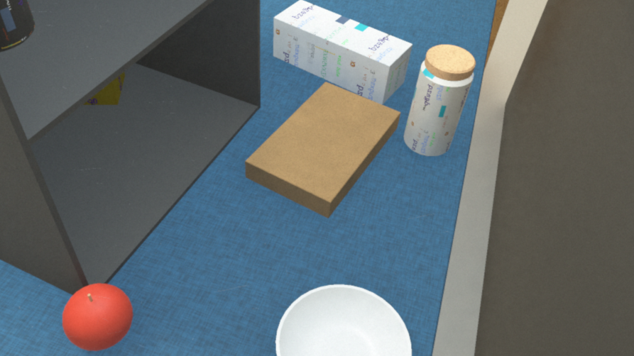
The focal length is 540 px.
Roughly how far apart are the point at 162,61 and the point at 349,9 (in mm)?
384

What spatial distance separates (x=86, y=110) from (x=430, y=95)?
0.47m

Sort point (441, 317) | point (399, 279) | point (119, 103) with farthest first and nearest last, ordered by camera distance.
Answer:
1. point (441, 317)
2. point (119, 103)
3. point (399, 279)

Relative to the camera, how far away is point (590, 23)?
1164 millimetres

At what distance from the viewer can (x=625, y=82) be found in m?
0.84

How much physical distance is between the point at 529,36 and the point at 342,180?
2167mm

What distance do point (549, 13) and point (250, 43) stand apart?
133.5 centimetres

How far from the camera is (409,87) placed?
0.86 metres

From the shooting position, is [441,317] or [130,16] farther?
[441,317]

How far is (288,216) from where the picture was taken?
2.174ft

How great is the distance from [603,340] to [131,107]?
2.265 ft

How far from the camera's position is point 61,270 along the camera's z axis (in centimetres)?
53.5

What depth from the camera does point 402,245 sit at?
645 millimetres

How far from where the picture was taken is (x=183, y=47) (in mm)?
778

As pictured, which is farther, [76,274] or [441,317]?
[441,317]

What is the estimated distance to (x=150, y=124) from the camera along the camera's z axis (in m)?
0.75

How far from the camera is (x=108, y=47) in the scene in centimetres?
49.5

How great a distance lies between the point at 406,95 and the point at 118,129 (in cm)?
42.8

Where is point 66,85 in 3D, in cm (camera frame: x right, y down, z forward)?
(-20.9, -7.7, 45.3)

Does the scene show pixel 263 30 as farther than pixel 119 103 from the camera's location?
Yes

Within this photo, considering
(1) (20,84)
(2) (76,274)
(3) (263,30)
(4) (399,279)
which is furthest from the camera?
(3) (263,30)

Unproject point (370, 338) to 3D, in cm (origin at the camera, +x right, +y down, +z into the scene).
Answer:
(5.5, 16.4, 55.3)

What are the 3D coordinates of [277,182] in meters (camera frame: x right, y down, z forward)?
(-0.049, 0.006, 0.673)
